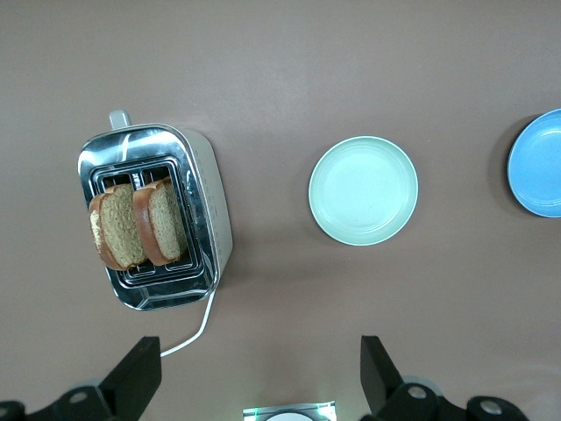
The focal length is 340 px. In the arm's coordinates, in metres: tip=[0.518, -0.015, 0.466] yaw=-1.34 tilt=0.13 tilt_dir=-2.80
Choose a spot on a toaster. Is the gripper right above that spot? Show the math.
Toaster: pixel (137, 155)
Spot straight below the gripper: (273, 192)
Gap right in the picture ≈ -0.169 m
Gap up in the picture ≈ 0.079 m
Picture right, in the arm's axes = (cos(yaw), sin(yaw)) = (cos(-1.34), sin(-1.34)) = (0.229, -0.973)
Picture up, in the arm's axes = (-sin(yaw), cos(yaw)) = (0.973, 0.229)
Move = gap right × picture right + gap up × picture up = -0.169 × (0.229, -0.973) + 0.079 × (0.973, 0.229) = (0.038, 0.183) m
New position = tip + move = (0.518, -0.015) + (0.038, 0.183) = (0.556, 0.168) m
Length of the move = √(0.038² + 0.183²) = 0.187 m
Lined up (within 0.02 m)? 0.187 ≥ 0.02, so no
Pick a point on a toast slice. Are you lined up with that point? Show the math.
Toast slice: pixel (111, 215)
Spot straight below the gripper: (273, 192)
Gap right in the picture ≈ -0.198 m
Gap up in the picture ≈ 0.009 m (measured in the arm's xy plane; from this camera angle, the point appears below the landing spot)
Picture right, in the arm's axes = (cos(yaw), sin(yaw)) = (cos(-1.34), sin(-1.34)) = (0.229, -0.973)
Picture up, in the arm's axes = (-sin(yaw), cos(yaw)) = (0.973, 0.229)
Move = gap right × picture right + gap up × picture up = -0.198 × (0.229, -0.973) + 0.009 × (0.973, 0.229) = (-0.037, 0.195) m
New position = tip + move = (0.518, -0.015) + (-0.037, 0.195) = (0.481, 0.180) m
Length of the move = √((-0.037)² + 0.195²) = 0.198 m
Lined up (within 0.02 m)? 0.198 ≥ 0.02, so no
